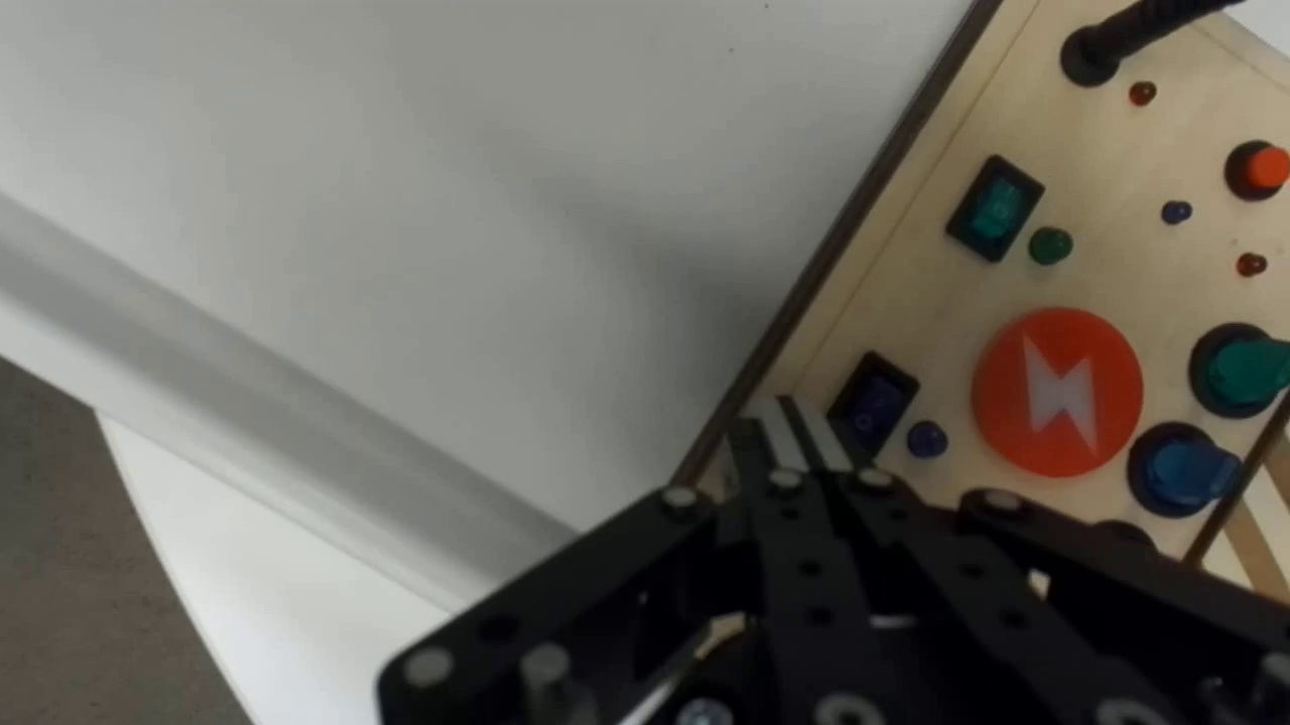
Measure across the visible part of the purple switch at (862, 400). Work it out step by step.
True size ≈ 1.5 cm
Edge pixels: (843, 388), (897, 421)
Apparent size = √((897 - 843)² + (421 - 388)²) = 63 px
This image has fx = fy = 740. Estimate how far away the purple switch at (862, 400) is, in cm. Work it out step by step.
Distance from the camera = focal length × true size / apparent size = 740 × 1.5 / 63 = 17.6 cm
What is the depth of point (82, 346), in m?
0.17
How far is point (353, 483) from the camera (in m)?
0.18
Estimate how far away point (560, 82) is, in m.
0.19
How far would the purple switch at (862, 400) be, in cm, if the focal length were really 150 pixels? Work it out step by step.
Distance from the camera = focal length × true size / apparent size = 150 × 1.5 / 63 = 3.6 cm
